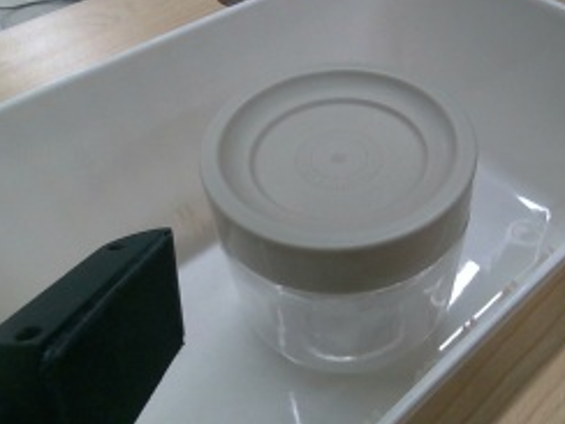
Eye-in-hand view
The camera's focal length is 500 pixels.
Depth to the spot at <10, 230>, please. In cm, please. Format: JSON
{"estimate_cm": 19.2}
Depth to the spot at <42, 68>, please. In cm, please. Format: JSON
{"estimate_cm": 36.7}
Depth to the spot at <86, 415>, please. In cm, please. Format: JSON
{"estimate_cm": 7.0}
